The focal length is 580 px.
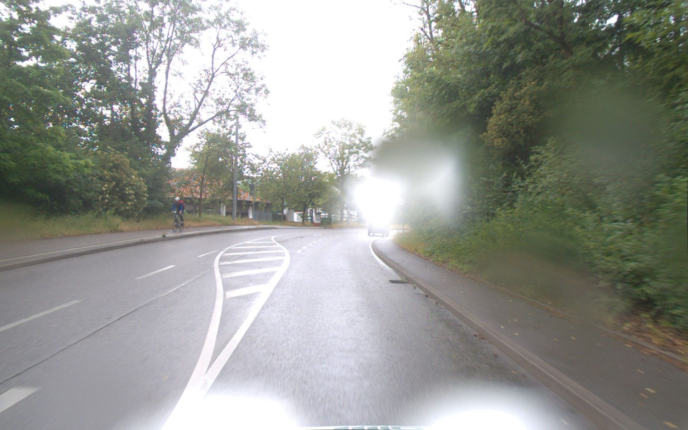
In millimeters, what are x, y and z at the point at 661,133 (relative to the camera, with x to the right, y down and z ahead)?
(4256, -1009, 7887)

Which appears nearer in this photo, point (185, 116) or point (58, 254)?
point (58, 254)

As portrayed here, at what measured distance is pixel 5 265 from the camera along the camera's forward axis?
12817 mm

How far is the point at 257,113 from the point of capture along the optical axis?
43.3 metres

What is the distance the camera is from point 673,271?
609 centimetres

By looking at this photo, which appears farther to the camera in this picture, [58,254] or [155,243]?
[155,243]

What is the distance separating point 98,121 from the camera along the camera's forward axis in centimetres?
3969

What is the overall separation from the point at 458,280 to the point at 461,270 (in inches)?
79.7

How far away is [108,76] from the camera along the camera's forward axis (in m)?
35.9

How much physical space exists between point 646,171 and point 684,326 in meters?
2.03

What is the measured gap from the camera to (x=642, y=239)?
7.50 meters

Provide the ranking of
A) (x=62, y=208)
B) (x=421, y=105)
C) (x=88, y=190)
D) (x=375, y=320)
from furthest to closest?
(x=88, y=190), (x=62, y=208), (x=421, y=105), (x=375, y=320)

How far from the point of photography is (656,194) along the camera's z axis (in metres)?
7.53

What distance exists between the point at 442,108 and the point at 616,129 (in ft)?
26.0

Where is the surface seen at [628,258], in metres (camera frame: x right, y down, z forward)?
(3.60, 0.57, 7.47)

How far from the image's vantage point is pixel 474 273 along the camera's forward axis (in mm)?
13873

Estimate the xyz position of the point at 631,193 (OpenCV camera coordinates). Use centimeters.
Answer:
(391, -24, 802)

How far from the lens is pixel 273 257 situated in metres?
19.2

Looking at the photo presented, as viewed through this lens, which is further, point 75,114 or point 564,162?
point 75,114

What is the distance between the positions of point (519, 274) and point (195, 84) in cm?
3327

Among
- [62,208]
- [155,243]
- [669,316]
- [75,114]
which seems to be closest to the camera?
[669,316]

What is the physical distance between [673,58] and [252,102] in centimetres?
4084

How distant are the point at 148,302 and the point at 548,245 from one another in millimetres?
6530
